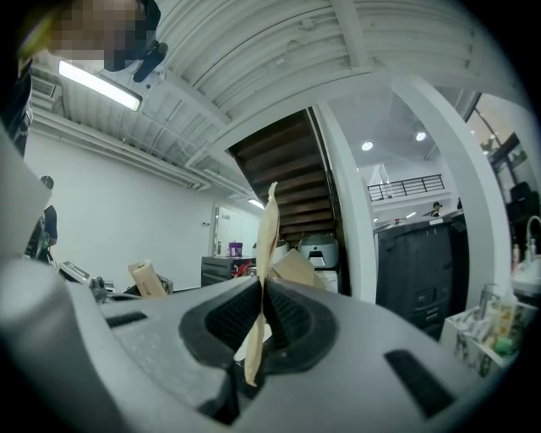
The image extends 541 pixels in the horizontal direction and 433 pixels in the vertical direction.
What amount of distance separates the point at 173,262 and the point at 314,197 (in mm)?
2872

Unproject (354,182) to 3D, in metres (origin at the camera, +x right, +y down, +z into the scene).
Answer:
(0.610, -0.231, 0.750)

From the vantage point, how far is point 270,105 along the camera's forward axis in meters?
1.093

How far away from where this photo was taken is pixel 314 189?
201.8cm

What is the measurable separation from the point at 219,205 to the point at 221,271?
228.7cm

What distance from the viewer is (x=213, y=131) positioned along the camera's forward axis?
1595 mm

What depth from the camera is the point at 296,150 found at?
1617mm

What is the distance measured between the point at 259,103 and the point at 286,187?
1275 mm

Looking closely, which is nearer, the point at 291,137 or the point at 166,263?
the point at 291,137

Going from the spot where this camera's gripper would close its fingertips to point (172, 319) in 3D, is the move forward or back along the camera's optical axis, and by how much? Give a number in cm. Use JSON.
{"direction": "back", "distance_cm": 6.3}

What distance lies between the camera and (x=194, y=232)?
2.527 meters

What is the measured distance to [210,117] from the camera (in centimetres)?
122.4

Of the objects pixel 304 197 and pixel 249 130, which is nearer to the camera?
pixel 249 130

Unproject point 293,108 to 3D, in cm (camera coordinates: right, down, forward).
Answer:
(30.9, -115.6, 111.7)

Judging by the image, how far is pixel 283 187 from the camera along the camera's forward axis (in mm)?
2095

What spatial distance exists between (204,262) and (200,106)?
1.740 metres

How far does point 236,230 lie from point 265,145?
7.720 ft

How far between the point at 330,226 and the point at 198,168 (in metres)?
2.774

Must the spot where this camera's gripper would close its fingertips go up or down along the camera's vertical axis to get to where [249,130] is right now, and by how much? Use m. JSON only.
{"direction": "up", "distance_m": 1.113}

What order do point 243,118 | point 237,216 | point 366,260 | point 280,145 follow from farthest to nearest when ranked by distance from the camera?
1. point 237,216
2. point 280,145
3. point 243,118
4. point 366,260

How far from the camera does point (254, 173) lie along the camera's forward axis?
2.147m

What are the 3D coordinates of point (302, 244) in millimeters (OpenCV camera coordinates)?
(500, 388, 1657)

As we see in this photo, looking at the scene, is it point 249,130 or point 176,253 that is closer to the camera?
point 249,130

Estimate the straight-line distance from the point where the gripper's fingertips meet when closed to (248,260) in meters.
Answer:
1.159

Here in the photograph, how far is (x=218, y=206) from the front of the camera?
305.7 cm

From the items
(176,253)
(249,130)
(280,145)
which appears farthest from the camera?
(176,253)

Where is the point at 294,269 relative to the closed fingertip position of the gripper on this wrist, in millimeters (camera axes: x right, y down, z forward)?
(196, 288, 662)
